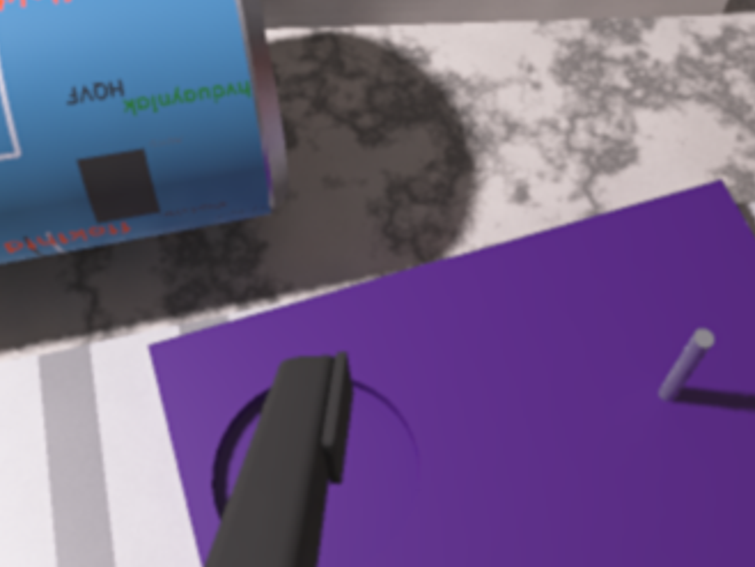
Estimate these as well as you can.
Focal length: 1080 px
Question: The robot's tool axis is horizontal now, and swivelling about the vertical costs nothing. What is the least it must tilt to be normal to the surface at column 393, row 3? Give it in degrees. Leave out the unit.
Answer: 0

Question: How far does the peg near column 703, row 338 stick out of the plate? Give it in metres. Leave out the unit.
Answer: 0.031

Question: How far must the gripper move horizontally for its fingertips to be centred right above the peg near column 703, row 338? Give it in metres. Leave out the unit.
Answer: 0.045

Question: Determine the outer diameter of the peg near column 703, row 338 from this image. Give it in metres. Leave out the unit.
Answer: 0.004

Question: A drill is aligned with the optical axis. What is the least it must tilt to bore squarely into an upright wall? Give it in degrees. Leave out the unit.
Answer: 63

